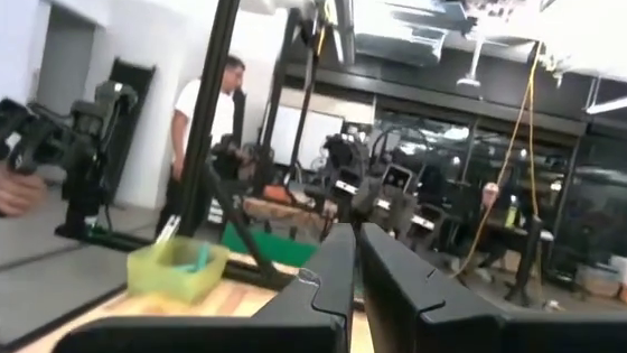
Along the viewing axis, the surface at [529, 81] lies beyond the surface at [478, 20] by 99 centimeters.
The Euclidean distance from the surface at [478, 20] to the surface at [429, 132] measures 161 centimeters.
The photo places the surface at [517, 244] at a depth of 437 centimeters.
